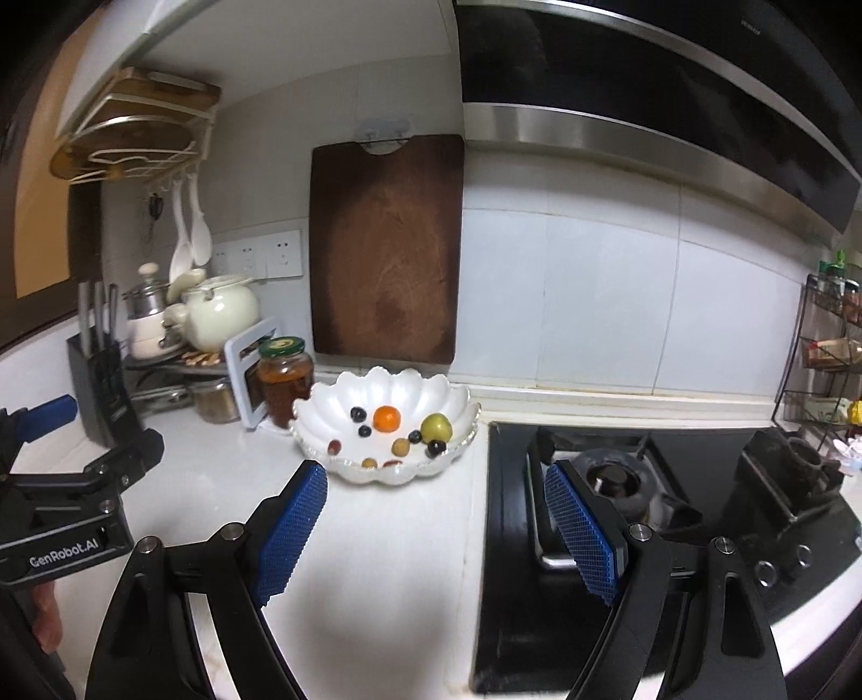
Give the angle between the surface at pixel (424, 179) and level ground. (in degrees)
89 deg
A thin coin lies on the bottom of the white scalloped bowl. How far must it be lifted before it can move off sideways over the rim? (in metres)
0.059 metres
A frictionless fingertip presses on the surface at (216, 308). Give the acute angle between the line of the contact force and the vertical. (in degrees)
78 deg
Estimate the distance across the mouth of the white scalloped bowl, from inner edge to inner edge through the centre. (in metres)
0.267 metres
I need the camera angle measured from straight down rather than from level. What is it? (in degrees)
70 deg
